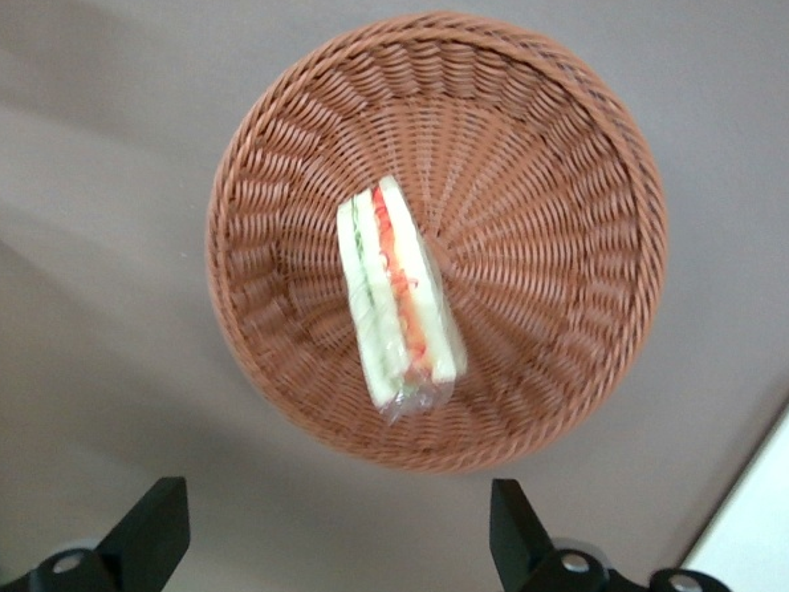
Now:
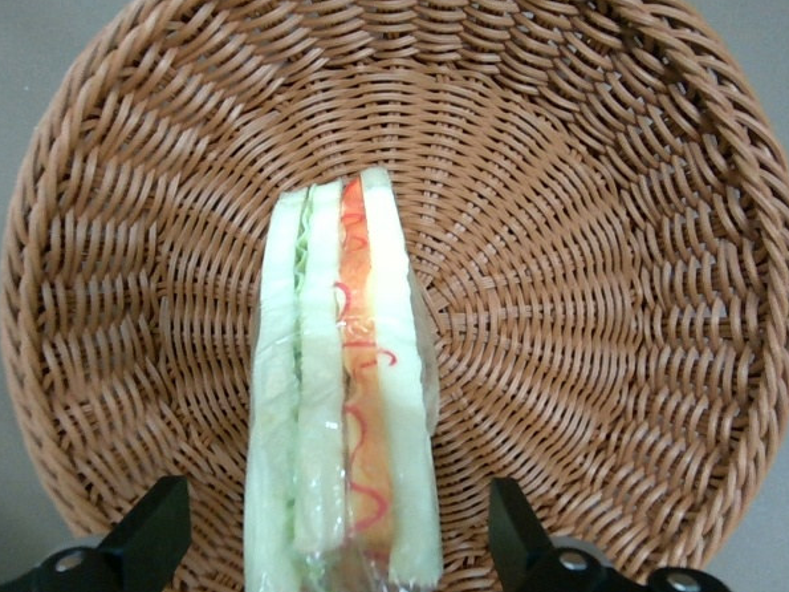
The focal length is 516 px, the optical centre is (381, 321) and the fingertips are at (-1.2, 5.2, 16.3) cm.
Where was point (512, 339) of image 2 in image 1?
[496, 253]
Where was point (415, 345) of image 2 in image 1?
[426, 274]
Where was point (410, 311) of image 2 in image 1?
[421, 257]
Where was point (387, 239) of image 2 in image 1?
[401, 219]
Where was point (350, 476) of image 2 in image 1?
[406, 341]
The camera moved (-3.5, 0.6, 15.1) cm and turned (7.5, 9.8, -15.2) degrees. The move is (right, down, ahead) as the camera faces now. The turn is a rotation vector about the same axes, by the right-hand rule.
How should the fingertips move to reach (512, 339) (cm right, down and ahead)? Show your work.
In image 1: (496, 253)
Lens distortion: small
With the camera's turn undone = (496, 253) rotated by (-7.5, -9.8, 15.2) degrees = (411, 341)
Disparity in x = 411 - 512 = -101 px
Pixels from centre = 411 - 381 = 30 px
Depth = (focal length * move right - pixels from centre * move ahead) / disparity = (516 * (-3.5) - 30 * 15.1) / (-101) = (-1806 - 453) / (-101) = -2259 / (-101) = 22.4 cm
Right of the camera = (x - centre x) * depth / focal length = (512 - 381) * 22.4 / 516 = 5.7 cm
Down from the camera = (y - centre y) * depth / focal length = (339 - 321) * 22.4 / 516 = 0.8 cm
Offset = (right, down, depth) - fingertips = (5.7, 0.8, 22.4) - (-1.2, 5.2, 16.3) = (6.9, -4.4, 6.1) cm
Between the fingers? no
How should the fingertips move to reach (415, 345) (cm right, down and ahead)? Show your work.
In image 1: (426, 274)
Lens distortion: small
With the camera's turn undone = (426, 274) rotated by (-7.5, -9.8, 15.2) degrees = (340, 343)
Disparity in x = 340 - 415 = -75 px
Pixels from centre = 340 - 381 = -41 px
Depth = (focal length * move right - pixels from centre * move ahead) / disparity = (516 * (-3.5) - (-41) * 15.1) / (-75) = (-1806 - (-619.1)) / (-75) = -1186.9 / (-75) = 15.8 cm
Right of the camera = (x - centre x) * depth / focal length = (415 - 381) * 15.8 / 516 = 1.0 cm
Down from the camera = (y - centre y) * depth / focal length = (345 - 321) * 15.8 / 516 = 0.7 cm
Offset = (right, down, depth) - fingertips = (1.0, 0.7, 15.8) - (-1.2, 5.2, 16.3) = (2.2, -4.5, -0.5) cm
Between the fingers? no
